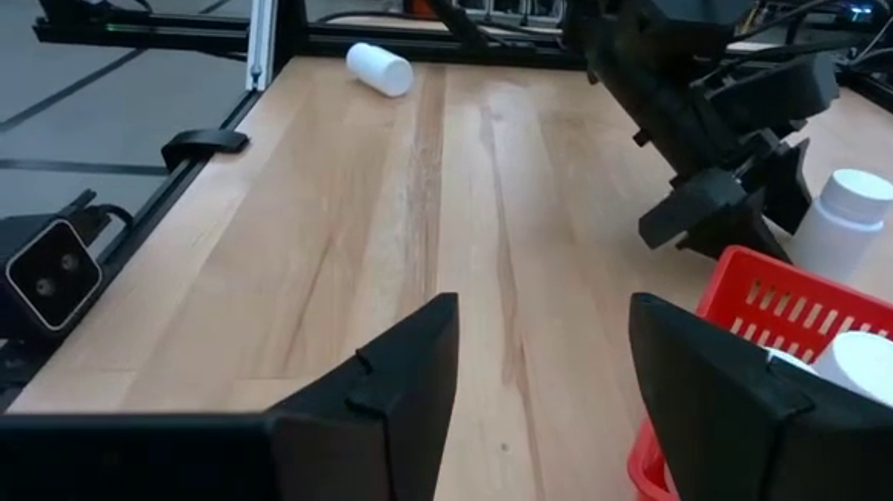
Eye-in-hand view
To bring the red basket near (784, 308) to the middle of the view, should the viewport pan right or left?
right
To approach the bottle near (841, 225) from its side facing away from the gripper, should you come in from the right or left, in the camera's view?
right
